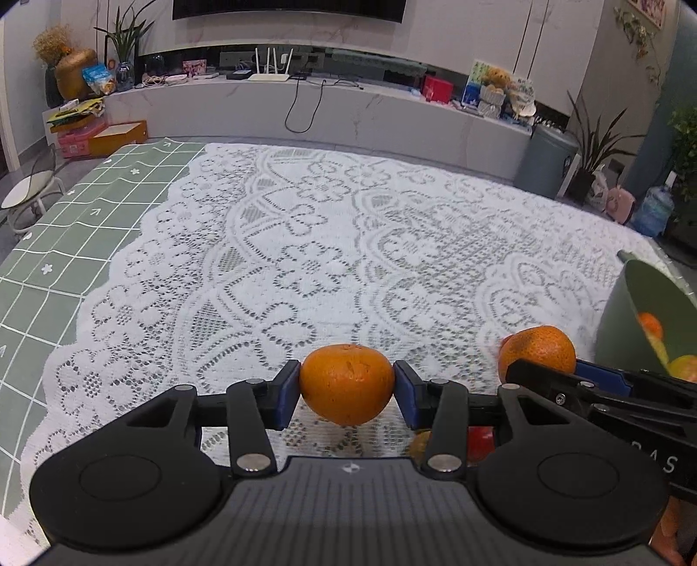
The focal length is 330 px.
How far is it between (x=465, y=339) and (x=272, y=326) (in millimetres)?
145

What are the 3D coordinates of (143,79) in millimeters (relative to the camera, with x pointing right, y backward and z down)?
(-1246, -1345, -1278)

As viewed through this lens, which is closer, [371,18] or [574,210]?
[574,210]

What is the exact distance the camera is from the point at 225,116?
141.6 cm

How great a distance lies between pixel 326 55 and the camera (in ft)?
4.715

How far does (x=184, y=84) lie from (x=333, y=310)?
170.7 centimetres

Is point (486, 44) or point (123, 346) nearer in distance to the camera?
point (123, 346)

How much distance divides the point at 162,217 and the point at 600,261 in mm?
576

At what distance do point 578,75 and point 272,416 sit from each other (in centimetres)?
232.8

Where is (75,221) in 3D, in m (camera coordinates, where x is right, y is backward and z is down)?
(-0.322, -0.273, -0.082)

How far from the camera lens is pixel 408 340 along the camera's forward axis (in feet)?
0.760

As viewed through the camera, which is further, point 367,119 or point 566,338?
point 367,119

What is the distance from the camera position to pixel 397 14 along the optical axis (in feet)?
3.829

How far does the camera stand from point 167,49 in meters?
1.292

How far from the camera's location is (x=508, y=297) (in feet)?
0.935

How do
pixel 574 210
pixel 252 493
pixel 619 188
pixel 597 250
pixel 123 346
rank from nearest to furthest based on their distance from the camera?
pixel 252 493, pixel 123 346, pixel 597 250, pixel 574 210, pixel 619 188

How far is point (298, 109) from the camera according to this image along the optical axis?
1.406 m

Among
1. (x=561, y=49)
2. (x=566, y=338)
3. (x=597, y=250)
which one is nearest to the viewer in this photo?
(x=566, y=338)

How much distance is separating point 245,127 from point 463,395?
1.721 meters

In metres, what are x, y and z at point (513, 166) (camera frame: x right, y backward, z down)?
(0.917, -1.571, -0.703)

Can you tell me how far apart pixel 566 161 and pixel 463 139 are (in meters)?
0.559

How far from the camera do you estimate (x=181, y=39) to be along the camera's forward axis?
1.260m

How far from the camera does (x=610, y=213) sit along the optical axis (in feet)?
5.550
